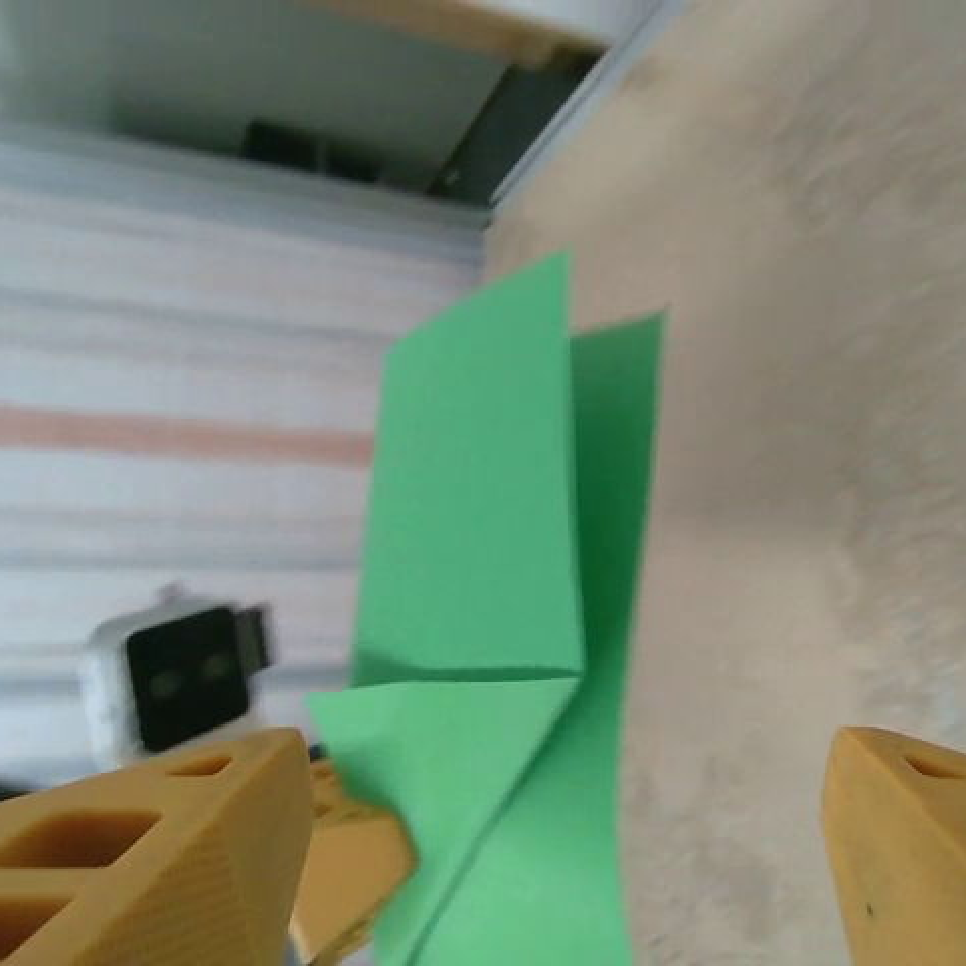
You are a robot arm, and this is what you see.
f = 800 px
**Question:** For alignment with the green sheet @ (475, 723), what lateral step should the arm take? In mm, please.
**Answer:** Measured left/right from the fingertips, the green sheet @ (475, 723) sits 23 mm left.

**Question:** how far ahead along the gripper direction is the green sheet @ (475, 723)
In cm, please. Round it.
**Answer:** In the pointing direction, the distance still to close between the jaws and the green sheet @ (475, 723) is 8 cm.

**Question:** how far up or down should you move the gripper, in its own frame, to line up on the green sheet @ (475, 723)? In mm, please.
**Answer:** For the arm to point straight at the green sheet @ (475, 723), its up/down shift in the tool frame is 68 mm down.

